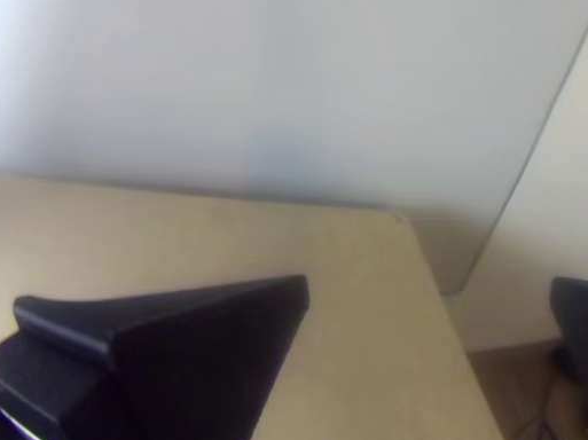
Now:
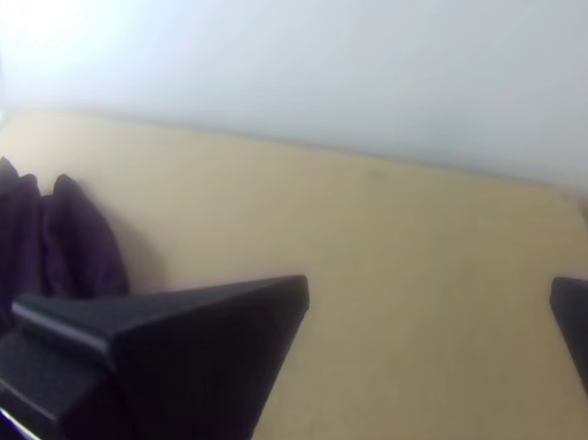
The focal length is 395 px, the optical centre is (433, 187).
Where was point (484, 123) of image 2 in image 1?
[316, 154]
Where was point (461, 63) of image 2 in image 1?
[291, 99]
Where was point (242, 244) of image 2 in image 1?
[107, 296]
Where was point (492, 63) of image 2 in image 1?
[320, 97]
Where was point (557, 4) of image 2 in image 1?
[382, 36]
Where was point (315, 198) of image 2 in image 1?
[165, 244]
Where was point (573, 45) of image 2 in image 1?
[398, 73]
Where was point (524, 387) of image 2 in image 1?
[376, 400]
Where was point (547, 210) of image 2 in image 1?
[380, 233]
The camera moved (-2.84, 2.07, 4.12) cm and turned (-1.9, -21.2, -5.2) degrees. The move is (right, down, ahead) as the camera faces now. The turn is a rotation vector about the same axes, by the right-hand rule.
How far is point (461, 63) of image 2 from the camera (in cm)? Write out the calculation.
Match in image 1: (291, 99)
Lens distortion: too large to triangulate
Estimated depth ≈ 59.4 cm
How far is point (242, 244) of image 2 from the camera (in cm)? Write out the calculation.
Match in image 1: (107, 296)
Lens distortion: too large to triangulate
Estimated depth ≈ 41.4 cm
